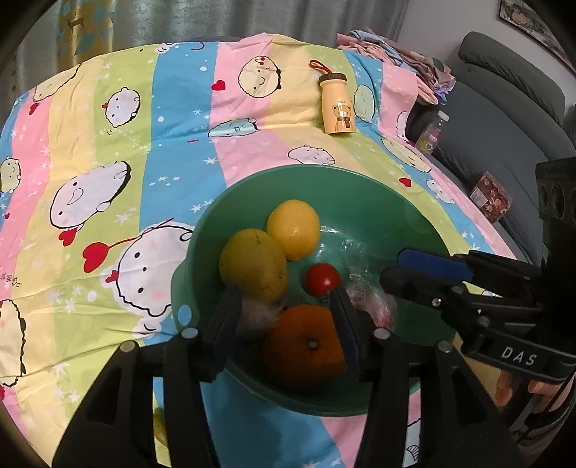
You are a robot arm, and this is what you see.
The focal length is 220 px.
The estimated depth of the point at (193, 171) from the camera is 11.4 in.
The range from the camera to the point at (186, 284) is 4.5 in.
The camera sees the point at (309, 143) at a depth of 15.3 in.
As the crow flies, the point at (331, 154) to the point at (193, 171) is 9.3 in.
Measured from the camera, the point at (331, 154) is 14.7 in away.
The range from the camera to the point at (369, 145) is 17.7 in.
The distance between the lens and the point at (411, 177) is 15.8 in.
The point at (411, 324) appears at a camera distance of 6.2 in.
